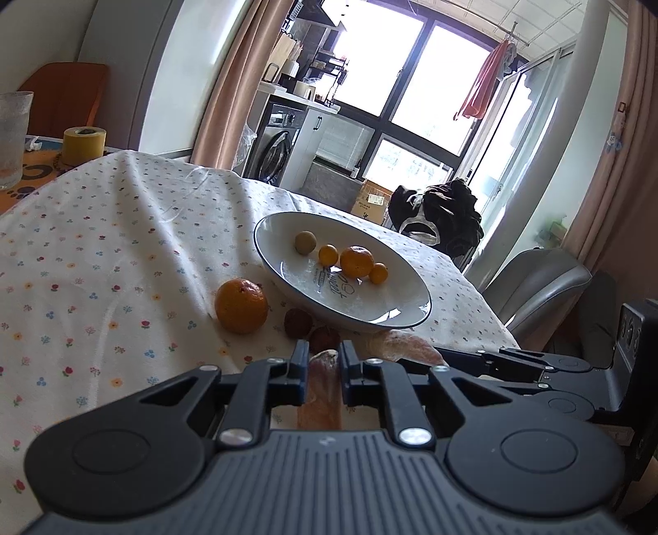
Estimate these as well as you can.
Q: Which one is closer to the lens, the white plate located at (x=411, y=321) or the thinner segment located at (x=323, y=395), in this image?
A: the thinner segment
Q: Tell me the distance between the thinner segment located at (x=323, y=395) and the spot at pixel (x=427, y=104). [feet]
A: Somewhere around 10 feet.
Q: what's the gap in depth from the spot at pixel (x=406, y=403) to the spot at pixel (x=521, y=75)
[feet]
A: Around 5 feet deeper.
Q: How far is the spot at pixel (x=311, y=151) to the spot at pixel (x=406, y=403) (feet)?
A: Around 9 feet, point to point.
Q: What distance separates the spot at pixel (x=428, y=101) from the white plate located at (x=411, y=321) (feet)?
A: 9 feet
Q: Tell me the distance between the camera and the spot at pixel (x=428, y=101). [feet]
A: I'd estimate 8 feet.
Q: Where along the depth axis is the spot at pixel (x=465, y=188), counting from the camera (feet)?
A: It's roughly 4 feet from the lens.
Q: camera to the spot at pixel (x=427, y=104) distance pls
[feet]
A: Roughly 8 feet from the viewpoint.
